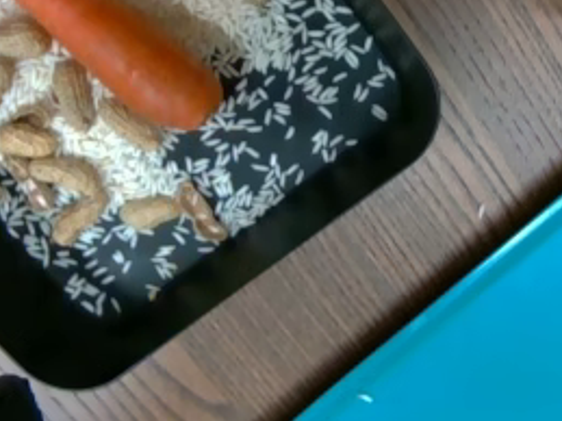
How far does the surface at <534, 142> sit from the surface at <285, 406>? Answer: 161 millimetres
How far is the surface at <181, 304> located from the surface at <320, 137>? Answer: 90 millimetres
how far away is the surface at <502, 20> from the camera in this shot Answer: 266 millimetres
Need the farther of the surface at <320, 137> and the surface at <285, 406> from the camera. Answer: the surface at <285, 406>
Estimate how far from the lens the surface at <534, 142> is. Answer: 280 millimetres
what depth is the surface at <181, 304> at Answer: 303 millimetres
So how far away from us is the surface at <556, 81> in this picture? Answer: 271 millimetres
